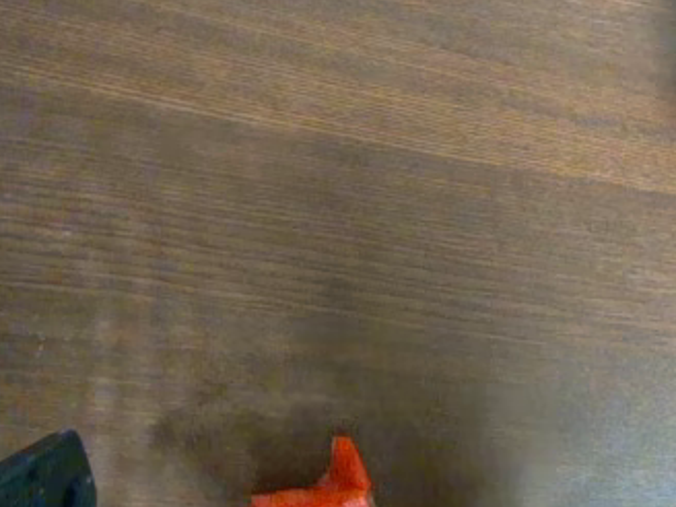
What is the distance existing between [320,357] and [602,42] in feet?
0.89

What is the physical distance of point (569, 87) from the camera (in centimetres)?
41.4

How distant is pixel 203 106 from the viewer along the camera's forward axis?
0.39 m

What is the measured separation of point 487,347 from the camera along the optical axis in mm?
396

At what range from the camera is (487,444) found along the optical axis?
1.285 feet

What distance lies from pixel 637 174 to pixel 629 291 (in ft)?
0.25

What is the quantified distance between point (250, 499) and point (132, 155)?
0.20 meters

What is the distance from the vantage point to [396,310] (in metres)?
0.39

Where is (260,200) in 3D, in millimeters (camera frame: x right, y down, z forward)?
(-43, -30, 392)

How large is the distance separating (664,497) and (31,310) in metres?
0.38

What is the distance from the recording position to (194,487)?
37.7 centimetres

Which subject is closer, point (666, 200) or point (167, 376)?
point (167, 376)

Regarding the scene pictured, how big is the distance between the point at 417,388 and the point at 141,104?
0.740 feet

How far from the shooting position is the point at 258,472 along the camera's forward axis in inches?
14.96

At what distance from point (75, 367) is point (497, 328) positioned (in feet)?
0.77

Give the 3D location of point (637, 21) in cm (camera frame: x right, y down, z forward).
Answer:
(20.1, -15.6, 42.2)

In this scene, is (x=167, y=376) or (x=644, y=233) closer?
(x=167, y=376)

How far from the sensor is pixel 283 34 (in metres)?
0.40

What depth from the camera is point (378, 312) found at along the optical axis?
0.39 meters

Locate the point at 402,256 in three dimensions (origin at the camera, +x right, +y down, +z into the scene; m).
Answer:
(0.039, 0.002, 0.396)
